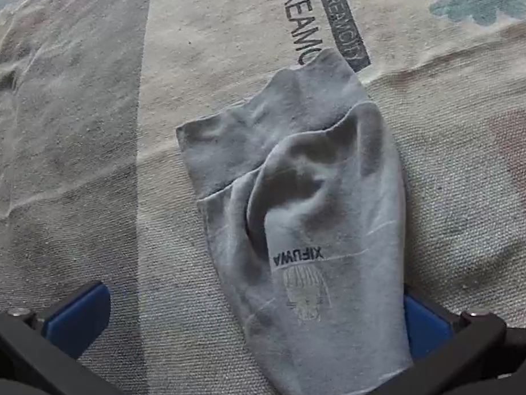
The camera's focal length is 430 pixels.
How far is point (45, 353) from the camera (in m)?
0.074
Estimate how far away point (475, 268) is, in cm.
13.9
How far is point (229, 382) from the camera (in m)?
0.163
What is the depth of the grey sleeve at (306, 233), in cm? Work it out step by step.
Actual size ≈ 8.3 cm
Endpoints: (213, 265), (405, 201)
Apparent size = √((405 - 213)² + (265 - 201)²) = 202 px
Distance from the camera = focal length · actual size / apparent size = 430 · 8.3 / 202 = 17.7 cm
